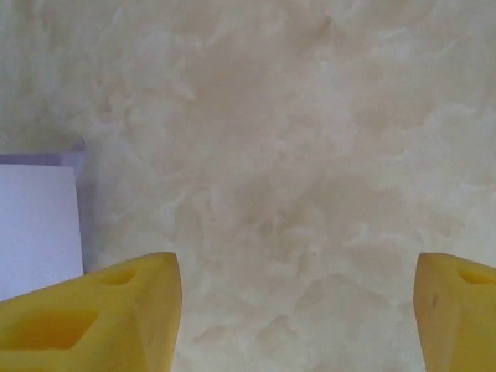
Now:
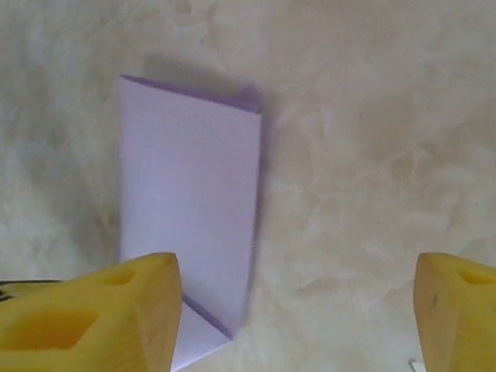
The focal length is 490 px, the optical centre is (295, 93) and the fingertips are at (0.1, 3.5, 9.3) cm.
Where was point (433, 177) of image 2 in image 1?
[286, 236]
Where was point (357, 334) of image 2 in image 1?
[239, 370]
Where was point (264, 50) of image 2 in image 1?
[167, 142]
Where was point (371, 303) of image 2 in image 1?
[248, 342]
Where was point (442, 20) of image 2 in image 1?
[288, 119]
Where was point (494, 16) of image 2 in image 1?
[319, 116]
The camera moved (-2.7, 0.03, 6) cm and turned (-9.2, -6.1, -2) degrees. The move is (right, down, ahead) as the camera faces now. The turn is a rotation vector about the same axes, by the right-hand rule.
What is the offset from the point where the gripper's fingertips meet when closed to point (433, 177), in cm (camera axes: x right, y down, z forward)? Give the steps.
Same point in image 1: (286, 236)
Lens distortion: small
With the camera's turn undone = (286, 236) rotated by (9.2, 6.1, 2) degrees = (334, 155)
Disparity in x = 334 - 433 = -99 px
Pixels from centre = 334 - 295 = 39 px
Depth = (focal length * move right - pixels from centre * move ahead) / disparity = (490 * (-2.7) - 39 * 6) / (-99) = (-1323 - 234) / (-99) = -1557 / (-99) = 15.7 cm
Right of the camera = (x - centre x) * depth / focal length = (433 - 295) * 15.7 / 490 = 4.4 cm
Down from the camera = (y - centre y) * depth / focal length = (177 - 93) * 15.7 / 490 = 2.7 cm
Offset = (right, down, depth) - fingertips = (4.4, 2.7, 15.7) - (0.1, 3.5, 9.3) = (4.3, -0.8, 6.4) cm
Would closing now pinch that exact spot? no
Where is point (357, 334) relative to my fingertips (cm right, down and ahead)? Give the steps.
Same point in image 1: (239, 370)
Lens distortion: small
With the camera's turn undone = (239, 370) rotated by (9.2, 6.1, 2) degrees = (286, 271)
Disparity in x = 286 - 357 = -71 px
Pixels from centre = 286 - 295 = -9 px
Depth = (focal length * move right - pixels from centre * move ahead) / disparity = (490 * (-2.7) - (-9) * 6) / (-71) = (-1323 - (-54)) / (-71) = -1269 / (-71) = 17.9 cm
Right of the camera = (x - centre x) * depth / focal length = (357 - 295) * 17.9 / 490 = 2.3 cm
Down from the camera = (y - centre y) * depth / focal length = (334 - 93) * 17.9 / 490 = 8.8 cm
Offset = (right, down, depth) - fingertips = (2.3, 8.8, 17.9) - (0.1, 3.5, 9.3) = (2.2, 5.3, 8.6) cm
Would closing now pinch that exact spot? no
